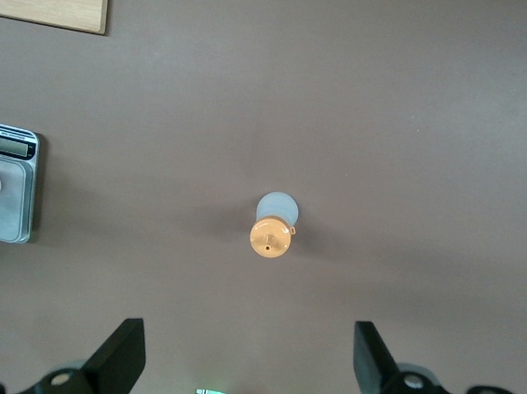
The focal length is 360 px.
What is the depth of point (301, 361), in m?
0.671
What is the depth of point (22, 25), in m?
0.588
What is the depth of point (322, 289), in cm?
64.2
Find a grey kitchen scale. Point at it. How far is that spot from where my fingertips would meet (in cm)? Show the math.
Where the fingertips would meet: pixel (252, 328), depth ≈ 16.4 cm
Grey kitchen scale: pixel (7, 151), depth ≈ 60.9 cm
Ahead = object depth - fingertip depth = 60.9 - 16.4 = 44.5 cm
Right of the fingertips ≈ -44.7 cm
Down from the fingertips ≈ -13.8 cm
Distance = √(ahead² + right² + down²) = √(44.5² + (-44.7)² + (-13.8)²) = 64.6 cm
